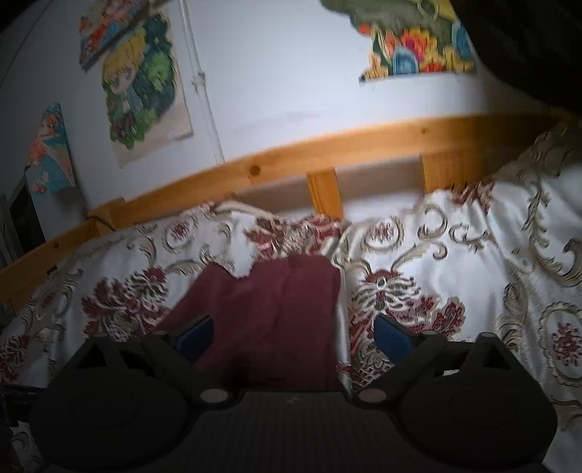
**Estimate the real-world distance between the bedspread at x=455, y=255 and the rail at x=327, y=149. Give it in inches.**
9.8

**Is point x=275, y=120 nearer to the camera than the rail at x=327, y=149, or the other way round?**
rail at x=327, y=149

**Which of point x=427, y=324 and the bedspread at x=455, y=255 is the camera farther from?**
bedspread at x=455, y=255

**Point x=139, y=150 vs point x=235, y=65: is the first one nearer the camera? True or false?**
False.

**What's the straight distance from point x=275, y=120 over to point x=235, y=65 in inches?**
5.8

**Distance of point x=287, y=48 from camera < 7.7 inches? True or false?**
False.

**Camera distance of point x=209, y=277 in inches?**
14.3

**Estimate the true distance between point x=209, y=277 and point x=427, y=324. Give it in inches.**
11.1

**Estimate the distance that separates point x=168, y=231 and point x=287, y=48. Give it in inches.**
15.7

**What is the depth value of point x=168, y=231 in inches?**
17.1

